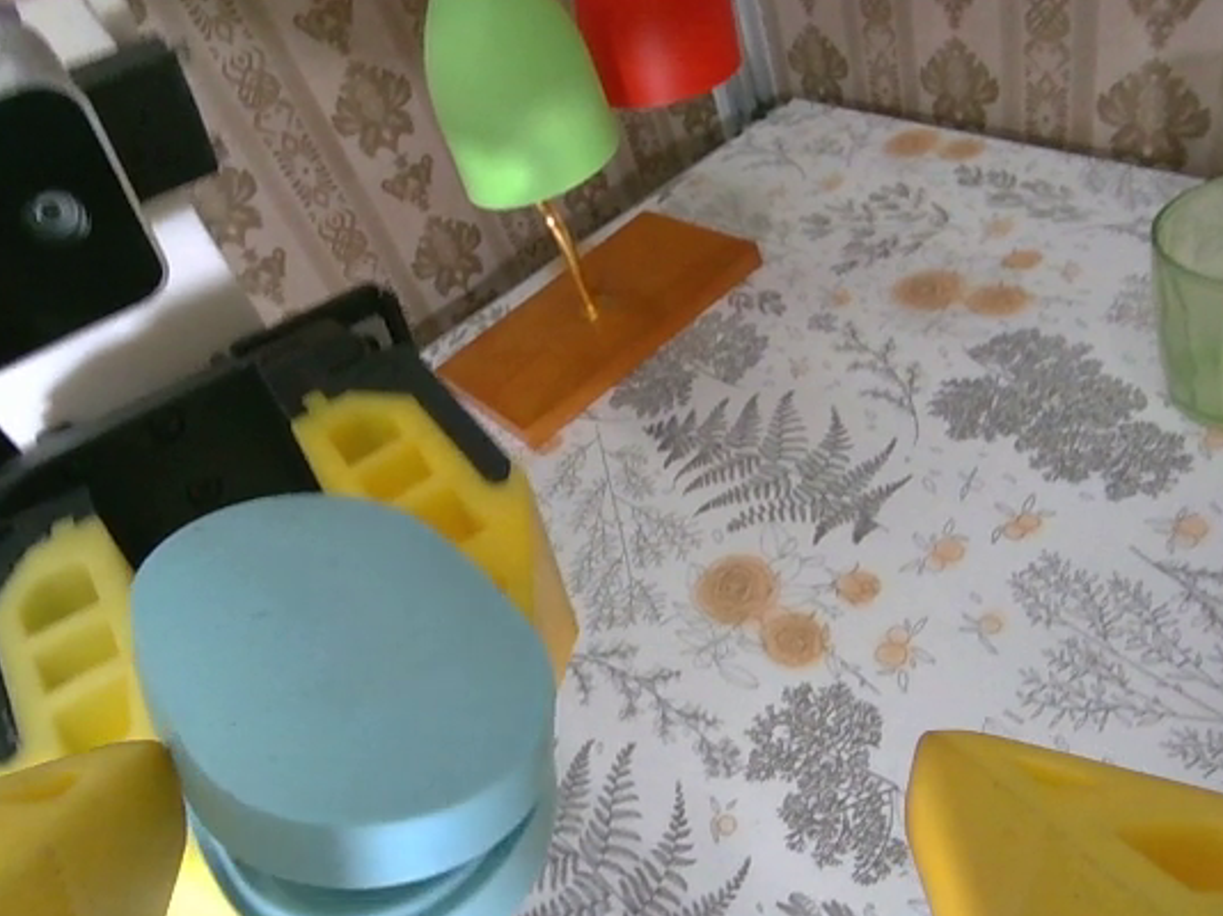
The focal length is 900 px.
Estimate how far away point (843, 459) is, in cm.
47.3
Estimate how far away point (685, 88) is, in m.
0.46
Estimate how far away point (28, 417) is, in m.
0.17
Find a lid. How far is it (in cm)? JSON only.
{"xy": [349, 692], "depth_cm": 9.5}
